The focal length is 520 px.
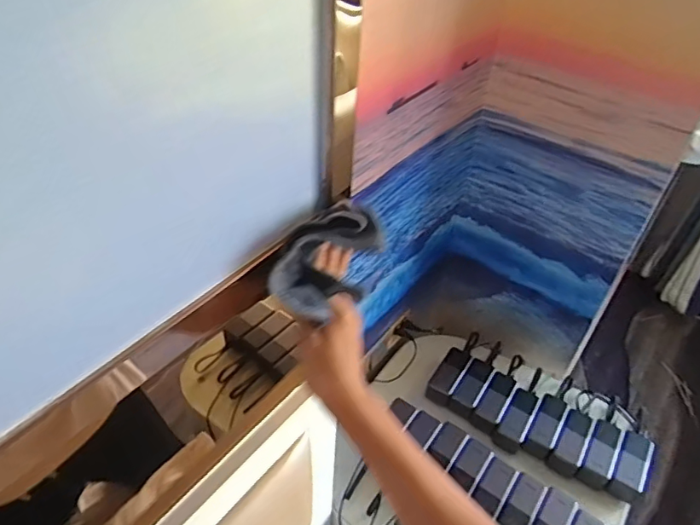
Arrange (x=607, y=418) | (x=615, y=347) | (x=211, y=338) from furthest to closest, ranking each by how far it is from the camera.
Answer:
(x=615, y=347) → (x=211, y=338) → (x=607, y=418)

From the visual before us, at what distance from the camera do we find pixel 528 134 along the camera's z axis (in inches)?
40.42

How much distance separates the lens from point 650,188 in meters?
0.94

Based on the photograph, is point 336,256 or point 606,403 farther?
point 606,403

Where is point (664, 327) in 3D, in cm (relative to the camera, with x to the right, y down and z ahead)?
(112.3, 23.3, 191.4)

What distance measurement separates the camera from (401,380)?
1.18 metres

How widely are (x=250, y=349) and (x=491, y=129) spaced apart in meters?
0.70

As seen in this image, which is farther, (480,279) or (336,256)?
(480,279)

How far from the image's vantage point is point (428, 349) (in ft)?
3.96

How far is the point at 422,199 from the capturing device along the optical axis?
1.02m

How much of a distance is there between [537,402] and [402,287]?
0.36 m

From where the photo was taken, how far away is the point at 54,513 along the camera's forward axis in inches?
38.30

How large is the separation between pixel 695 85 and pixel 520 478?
687mm

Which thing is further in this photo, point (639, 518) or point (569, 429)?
point (639, 518)

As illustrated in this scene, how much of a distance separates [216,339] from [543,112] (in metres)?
0.85

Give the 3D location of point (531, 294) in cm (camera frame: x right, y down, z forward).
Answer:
(41.0, 7.2, 119.8)

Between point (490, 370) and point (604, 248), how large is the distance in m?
0.34

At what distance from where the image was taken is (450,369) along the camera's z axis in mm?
1129

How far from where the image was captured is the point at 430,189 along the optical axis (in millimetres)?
1035

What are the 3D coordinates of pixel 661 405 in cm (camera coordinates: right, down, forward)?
(96.3, 44.2, 165.8)

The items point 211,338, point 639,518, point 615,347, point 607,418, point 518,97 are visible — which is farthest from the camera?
point 615,347

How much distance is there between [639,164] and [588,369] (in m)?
1.09

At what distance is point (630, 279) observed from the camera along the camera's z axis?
6.692 feet
